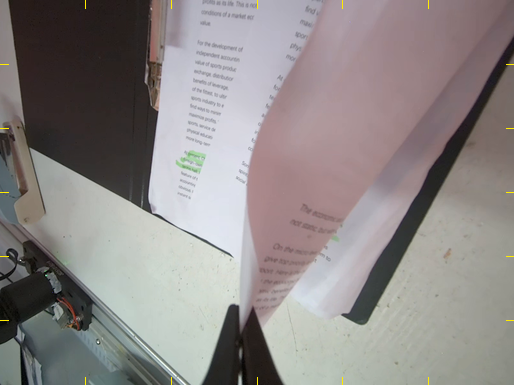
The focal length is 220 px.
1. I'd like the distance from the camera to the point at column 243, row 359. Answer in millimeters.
67
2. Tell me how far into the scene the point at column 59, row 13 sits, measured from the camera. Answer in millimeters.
218
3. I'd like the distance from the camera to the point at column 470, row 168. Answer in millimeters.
130
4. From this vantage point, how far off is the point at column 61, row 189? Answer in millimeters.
299
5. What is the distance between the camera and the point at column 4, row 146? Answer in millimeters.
292
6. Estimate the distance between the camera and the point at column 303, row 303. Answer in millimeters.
187
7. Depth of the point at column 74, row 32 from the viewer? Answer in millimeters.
216
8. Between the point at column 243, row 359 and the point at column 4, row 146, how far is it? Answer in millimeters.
455
